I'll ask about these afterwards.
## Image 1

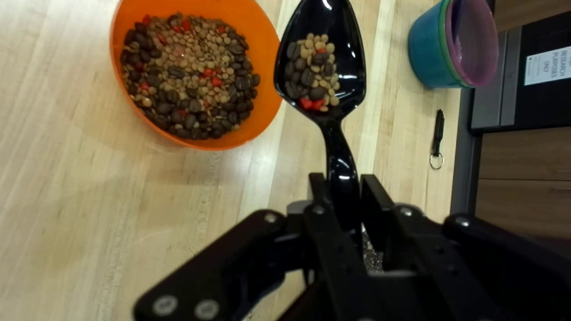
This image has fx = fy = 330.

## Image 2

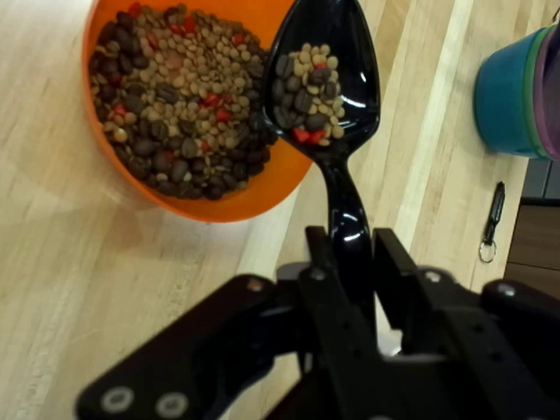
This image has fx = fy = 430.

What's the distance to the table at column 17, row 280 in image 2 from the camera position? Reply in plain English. About 18.1 centimetres from the camera.
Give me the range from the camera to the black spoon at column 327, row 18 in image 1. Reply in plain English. Close to 16.8 centimetres.
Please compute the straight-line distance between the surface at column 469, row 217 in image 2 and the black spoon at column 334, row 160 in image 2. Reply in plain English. About 29.3 centimetres, straight-line.
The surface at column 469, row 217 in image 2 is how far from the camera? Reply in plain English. Somewhere near 41.5 centimetres.
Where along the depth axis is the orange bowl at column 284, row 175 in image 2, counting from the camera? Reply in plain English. The camera is 21.9 centimetres from the orange bowl at column 284, row 175 in image 2.
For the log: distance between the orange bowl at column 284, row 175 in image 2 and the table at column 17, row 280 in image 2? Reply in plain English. The distance is about 12.9 centimetres.
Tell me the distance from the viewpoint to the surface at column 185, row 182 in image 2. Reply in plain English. About 19.9 centimetres from the camera.
